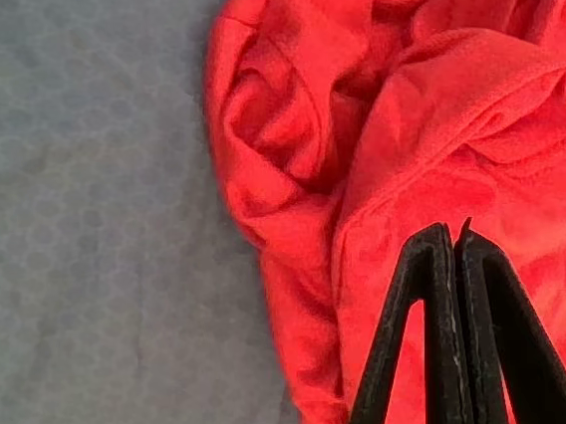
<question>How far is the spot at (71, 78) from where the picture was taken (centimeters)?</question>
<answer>approx. 20.5 cm</answer>
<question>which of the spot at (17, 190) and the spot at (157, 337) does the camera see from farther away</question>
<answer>the spot at (157, 337)</answer>
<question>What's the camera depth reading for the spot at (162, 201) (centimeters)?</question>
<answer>approx. 22.4 cm</answer>
